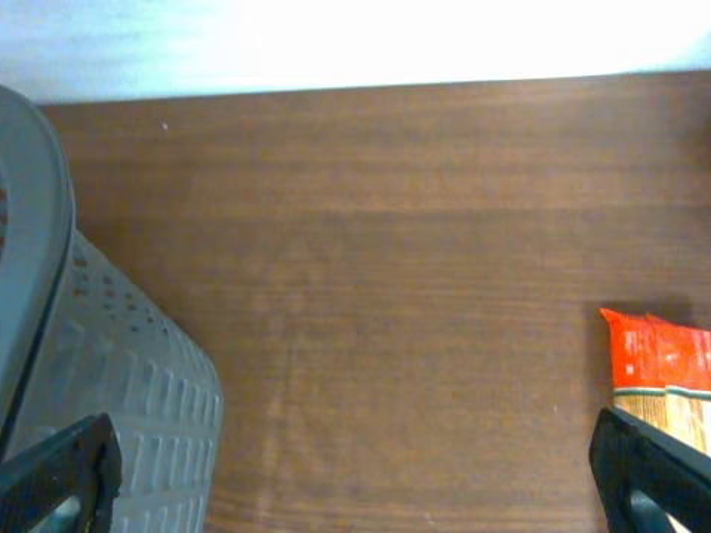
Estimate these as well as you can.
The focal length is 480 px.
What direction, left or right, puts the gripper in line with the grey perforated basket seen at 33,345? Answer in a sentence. To line up with the grey perforated basket seen at 33,345, the gripper must shift left.
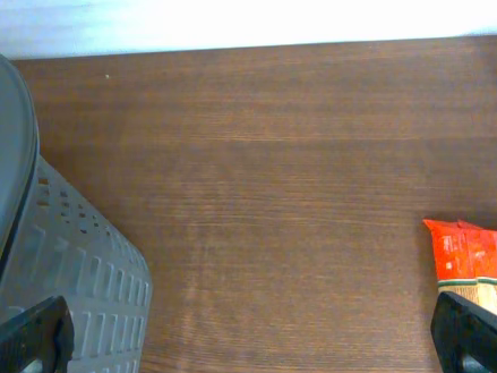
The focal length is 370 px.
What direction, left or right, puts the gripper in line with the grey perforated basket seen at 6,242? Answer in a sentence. To line up with the grey perforated basket seen at 6,242, the gripper must shift left.
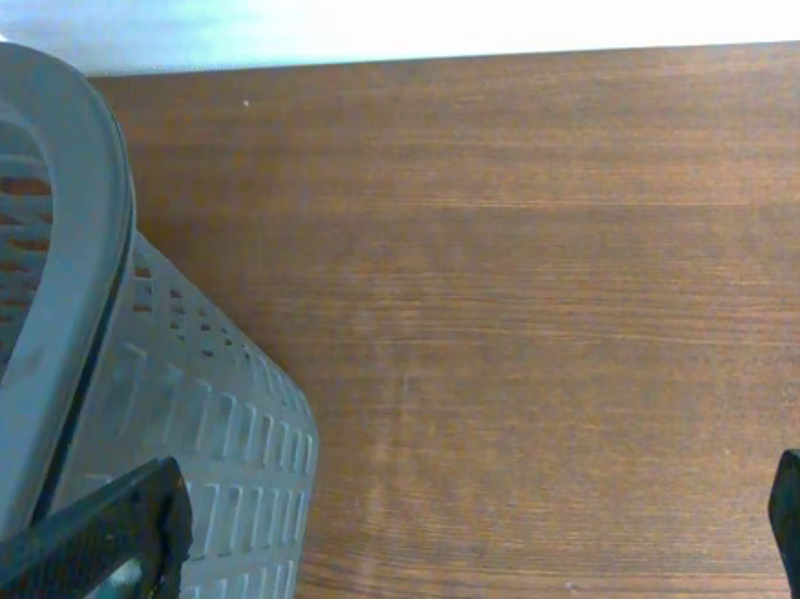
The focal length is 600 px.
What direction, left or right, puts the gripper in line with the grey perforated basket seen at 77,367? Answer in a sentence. To line up with the grey perforated basket seen at 77,367, the gripper must shift left.
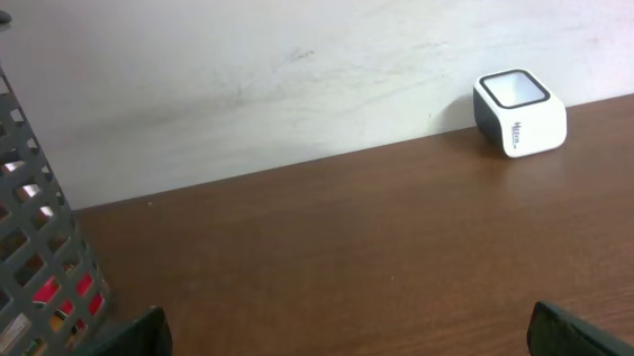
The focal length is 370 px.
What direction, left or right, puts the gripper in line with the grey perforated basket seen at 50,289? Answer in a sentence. To line up with the grey perforated basket seen at 50,289, the gripper must shift left.
